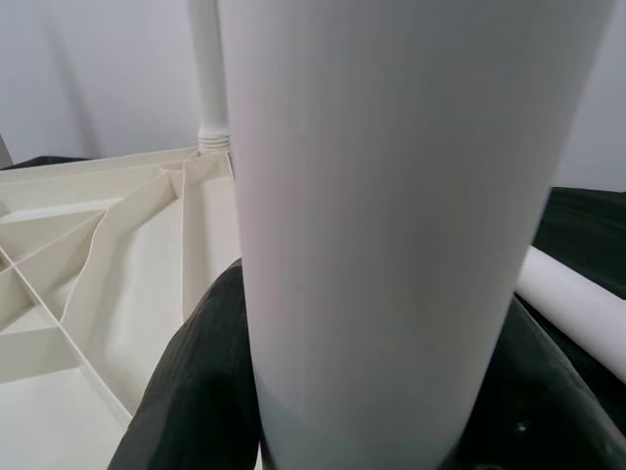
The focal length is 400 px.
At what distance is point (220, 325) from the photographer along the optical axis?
0.203ft

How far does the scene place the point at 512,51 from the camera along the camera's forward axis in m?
0.04

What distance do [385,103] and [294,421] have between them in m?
0.04

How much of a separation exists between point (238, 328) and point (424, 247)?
3.1cm

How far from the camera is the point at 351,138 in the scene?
47 millimetres

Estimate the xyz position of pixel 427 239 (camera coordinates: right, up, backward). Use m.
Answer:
(0.015, -0.001, -0.052)

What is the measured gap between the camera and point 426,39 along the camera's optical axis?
1.64 inches

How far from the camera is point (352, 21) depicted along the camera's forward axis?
42 mm

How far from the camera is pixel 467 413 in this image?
5.8 centimetres

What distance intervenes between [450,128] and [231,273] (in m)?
0.05

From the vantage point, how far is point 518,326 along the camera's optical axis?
0.205 feet

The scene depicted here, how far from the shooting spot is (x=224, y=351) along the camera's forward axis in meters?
0.06

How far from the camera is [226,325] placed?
0.06 metres

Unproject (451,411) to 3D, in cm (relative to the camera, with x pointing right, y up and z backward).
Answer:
(2.0, -2.6, -5.6)

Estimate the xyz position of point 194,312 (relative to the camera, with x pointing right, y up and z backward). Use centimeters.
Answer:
(-2.0, -1.4, -6.7)

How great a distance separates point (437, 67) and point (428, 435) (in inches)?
1.91

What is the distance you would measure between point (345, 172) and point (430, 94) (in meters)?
0.01
